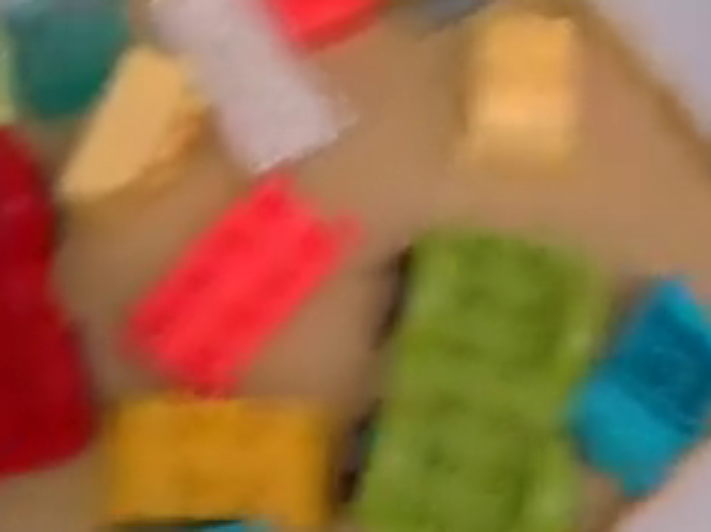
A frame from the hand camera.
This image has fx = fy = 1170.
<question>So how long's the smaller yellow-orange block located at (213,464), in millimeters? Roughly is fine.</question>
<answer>close to 61 mm</answer>
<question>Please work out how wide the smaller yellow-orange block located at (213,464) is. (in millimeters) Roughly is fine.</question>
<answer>I'd put it at 32 mm.</answer>
